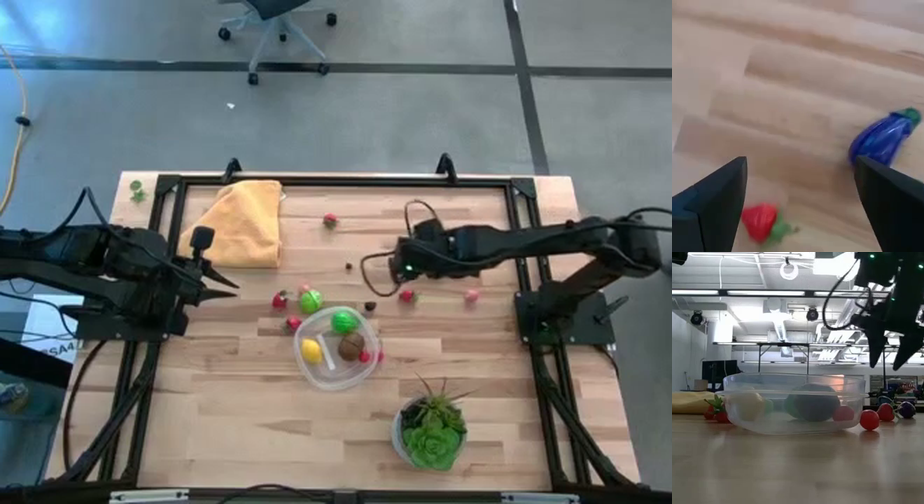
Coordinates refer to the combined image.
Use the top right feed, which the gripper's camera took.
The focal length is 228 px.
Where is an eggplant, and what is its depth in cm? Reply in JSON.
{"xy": [881, 137], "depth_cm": 18.4}
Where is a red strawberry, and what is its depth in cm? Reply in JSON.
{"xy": [762, 223], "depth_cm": 17.8}
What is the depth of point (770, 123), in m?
0.217
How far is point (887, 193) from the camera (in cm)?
7.8
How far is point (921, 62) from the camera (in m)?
0.220
